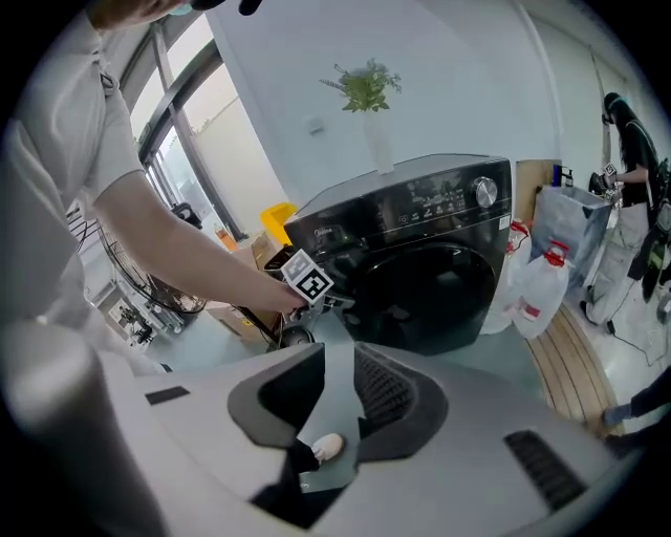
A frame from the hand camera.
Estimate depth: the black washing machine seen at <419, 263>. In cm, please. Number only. 37
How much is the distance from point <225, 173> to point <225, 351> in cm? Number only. 165
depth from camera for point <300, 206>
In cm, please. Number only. 102
